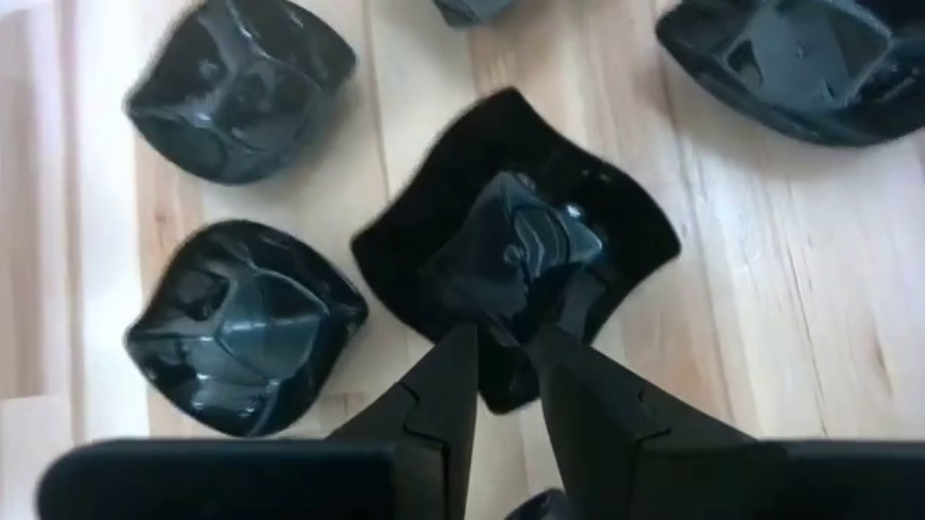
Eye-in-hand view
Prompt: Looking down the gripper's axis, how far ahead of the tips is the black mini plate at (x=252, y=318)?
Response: 0.080 m.

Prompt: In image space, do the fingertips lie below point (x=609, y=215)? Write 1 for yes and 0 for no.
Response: 1.

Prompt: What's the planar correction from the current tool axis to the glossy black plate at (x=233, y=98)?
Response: Left 0.111 m; up 0.052 m.

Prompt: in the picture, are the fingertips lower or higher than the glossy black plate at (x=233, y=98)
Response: Lower.

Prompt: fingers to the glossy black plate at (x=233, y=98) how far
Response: 0.172 m.

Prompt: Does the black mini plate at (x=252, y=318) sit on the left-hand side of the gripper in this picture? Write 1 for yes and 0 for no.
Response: 1

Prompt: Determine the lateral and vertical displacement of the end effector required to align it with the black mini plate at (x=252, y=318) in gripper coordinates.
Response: Left 0.099 m; down 0.035 m.

